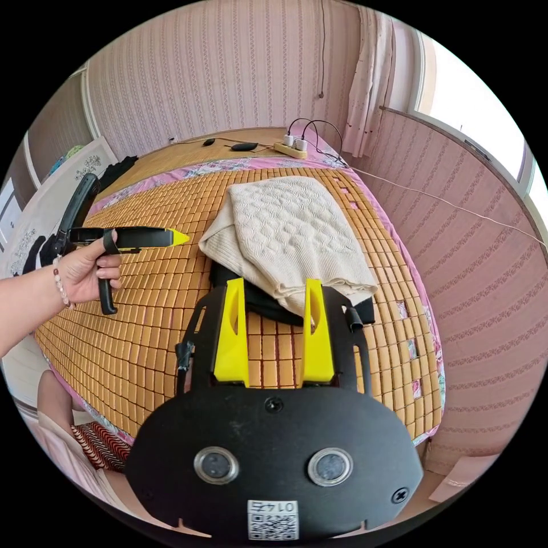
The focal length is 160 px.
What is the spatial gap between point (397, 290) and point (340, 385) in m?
0.368

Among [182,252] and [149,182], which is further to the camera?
[149,182]

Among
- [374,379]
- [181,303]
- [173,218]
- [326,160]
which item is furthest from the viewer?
[326,160]

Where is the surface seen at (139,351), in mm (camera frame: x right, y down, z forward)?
(-299, 157, 257)

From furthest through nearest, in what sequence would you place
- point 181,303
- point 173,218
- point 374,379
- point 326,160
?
point 326,160, point 173,218, point 181,303, point 374,379

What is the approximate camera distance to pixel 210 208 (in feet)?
1.528

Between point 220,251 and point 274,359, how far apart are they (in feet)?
0.714

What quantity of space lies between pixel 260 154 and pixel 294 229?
68.5 cm

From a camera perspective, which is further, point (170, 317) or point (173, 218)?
point (173, 218)

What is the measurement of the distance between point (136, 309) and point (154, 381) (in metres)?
0.178

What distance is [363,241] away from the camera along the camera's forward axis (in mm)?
385

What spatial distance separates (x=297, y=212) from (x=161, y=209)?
1.740 feet

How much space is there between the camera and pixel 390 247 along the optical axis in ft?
1.226

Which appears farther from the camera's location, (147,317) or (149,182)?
(149,182)

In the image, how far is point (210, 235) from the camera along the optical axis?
306 mm

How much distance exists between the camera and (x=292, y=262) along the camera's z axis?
0.261 metres

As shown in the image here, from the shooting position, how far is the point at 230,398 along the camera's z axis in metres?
0.045

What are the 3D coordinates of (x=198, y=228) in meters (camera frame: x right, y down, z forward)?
(-0.219, -0.147, 0.418)

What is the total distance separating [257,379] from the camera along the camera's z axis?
24.1cm

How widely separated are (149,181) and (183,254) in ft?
2.486

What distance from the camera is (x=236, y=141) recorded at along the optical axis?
2.772 feet

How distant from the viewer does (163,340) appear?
272 mm

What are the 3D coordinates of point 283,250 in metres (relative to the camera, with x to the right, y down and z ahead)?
(0.014, -0.050, 0.270)
